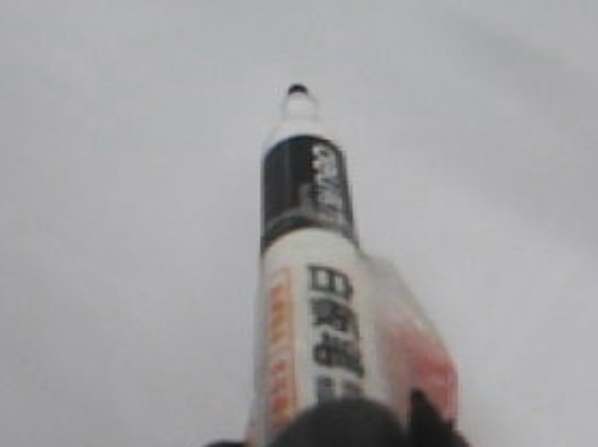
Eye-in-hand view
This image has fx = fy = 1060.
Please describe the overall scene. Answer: A white marker with a black band and a dark tip points away from the camera against a plain, pale grey background. Large dark characters and orange print run along its barrel, and a translucent item with a reddish patch lies beside it. Dark, blurry shapes, probably parts of the gripper, are visible at the bottom edge.
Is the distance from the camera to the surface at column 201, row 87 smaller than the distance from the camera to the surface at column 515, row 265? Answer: no
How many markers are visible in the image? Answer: One marker.
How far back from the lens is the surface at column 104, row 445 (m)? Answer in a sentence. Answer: It's about 0.420 m away.
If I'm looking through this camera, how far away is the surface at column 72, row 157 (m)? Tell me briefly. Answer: Maybe 0.385 m.
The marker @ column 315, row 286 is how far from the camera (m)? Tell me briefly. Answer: Around 0.138 m.
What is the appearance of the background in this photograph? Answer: A plain, pale grey surface.
